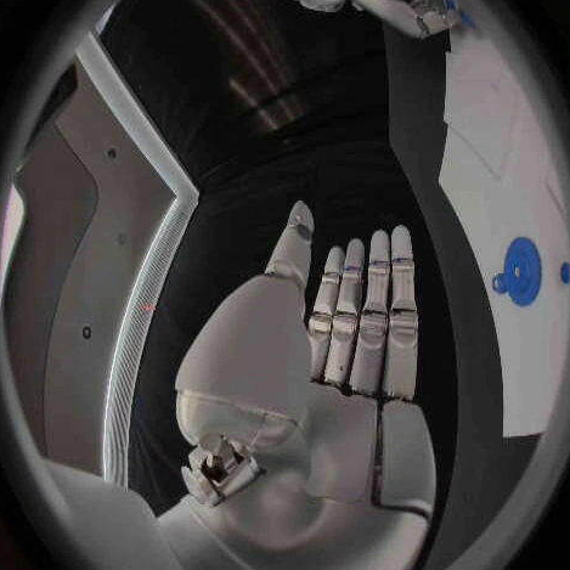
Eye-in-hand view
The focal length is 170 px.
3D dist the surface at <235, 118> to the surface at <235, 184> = 488 millimeters
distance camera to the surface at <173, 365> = 948 millimeters
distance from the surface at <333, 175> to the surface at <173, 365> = 1490 millimeters
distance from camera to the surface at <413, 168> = 315 millimeters
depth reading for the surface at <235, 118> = 1022 millimeters
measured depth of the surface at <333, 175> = 947 millimeters
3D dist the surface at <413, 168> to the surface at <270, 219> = 840 millimeters
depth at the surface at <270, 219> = 1028 millimeters
